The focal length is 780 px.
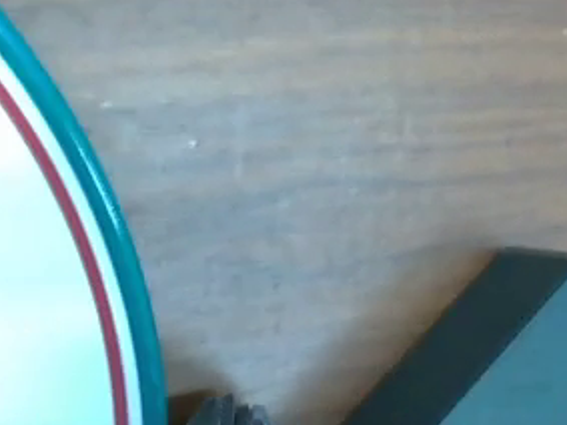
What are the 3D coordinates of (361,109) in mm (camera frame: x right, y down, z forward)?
(16, -20, 160)

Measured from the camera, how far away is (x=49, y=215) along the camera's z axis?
12.6 centimetres

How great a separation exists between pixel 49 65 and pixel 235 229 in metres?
0.044

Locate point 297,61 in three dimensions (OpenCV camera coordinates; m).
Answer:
(0.003, -0.029, 0.154)

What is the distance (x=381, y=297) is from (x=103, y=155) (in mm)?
63

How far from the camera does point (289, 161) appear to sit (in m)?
0.154

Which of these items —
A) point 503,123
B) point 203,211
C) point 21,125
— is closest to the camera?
point 21,125

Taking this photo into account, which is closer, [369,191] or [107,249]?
[107,249]

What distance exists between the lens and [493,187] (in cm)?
17.2

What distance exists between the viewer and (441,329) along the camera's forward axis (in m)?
0.163

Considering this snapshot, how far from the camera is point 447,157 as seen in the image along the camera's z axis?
16.7 cm

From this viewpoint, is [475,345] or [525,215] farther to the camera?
[525,215]

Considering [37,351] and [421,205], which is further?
[421,205]

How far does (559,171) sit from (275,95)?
7.0cm

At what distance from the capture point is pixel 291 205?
15.4 centimetres

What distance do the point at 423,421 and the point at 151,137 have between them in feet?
0.238

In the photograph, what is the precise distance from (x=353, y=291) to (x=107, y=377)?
2.17 inches

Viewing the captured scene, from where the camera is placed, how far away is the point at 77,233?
12.7cm

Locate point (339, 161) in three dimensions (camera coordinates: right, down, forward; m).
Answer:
(0.011, -0.010, 0.158)

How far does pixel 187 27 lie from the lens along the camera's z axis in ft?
0.479

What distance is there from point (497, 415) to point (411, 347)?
2.7cm

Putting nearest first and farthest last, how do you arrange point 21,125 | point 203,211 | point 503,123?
point 21,125
point 203,211
point 503,123

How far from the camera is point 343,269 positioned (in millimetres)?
159
